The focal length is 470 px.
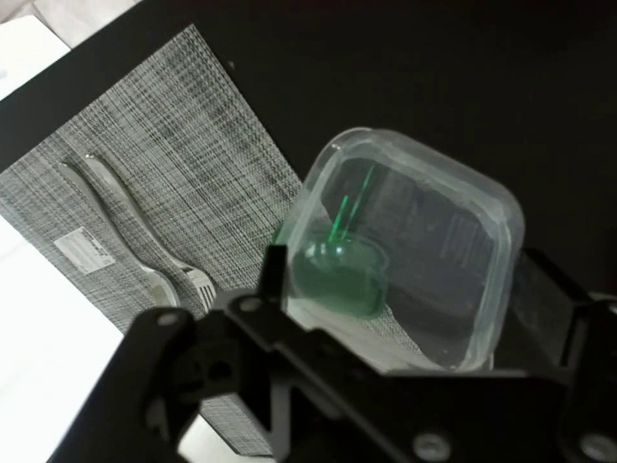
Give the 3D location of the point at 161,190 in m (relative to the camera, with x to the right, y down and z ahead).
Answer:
(-0.118, -0.033, 0.381)

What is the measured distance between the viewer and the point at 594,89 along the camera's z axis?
0.226 metres

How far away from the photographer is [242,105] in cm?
30.1

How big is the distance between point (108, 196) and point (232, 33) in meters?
0.205

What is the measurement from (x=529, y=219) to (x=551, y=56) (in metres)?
0.096

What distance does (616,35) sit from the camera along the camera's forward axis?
0.210 metres

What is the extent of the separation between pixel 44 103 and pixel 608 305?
0.390 metres

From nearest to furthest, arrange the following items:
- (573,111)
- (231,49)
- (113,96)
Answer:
1. (573,111)
2. (231,49)
3. (113,96)

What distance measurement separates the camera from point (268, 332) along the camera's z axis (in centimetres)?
10.7

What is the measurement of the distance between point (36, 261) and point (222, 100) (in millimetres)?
952

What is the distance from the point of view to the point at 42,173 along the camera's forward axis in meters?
0.425

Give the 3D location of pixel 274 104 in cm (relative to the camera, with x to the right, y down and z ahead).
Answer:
(-2.1, -7.9, 29.4)

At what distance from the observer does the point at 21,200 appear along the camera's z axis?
462 millimetres

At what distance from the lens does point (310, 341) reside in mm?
101

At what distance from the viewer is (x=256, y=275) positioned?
0.398 metres

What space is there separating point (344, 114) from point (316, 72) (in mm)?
29

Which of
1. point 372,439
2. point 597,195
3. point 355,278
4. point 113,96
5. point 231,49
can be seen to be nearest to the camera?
point 372,439

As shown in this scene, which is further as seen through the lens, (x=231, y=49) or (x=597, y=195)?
(x=231, y=49)

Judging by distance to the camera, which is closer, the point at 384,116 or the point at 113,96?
the point at 384,116

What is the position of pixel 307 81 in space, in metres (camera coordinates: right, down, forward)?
(-0.001, -0.088, 0.277)

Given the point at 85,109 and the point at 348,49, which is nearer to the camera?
the point at 348,49

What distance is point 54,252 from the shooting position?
499 millimetres

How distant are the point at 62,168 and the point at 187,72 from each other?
6.92 inches
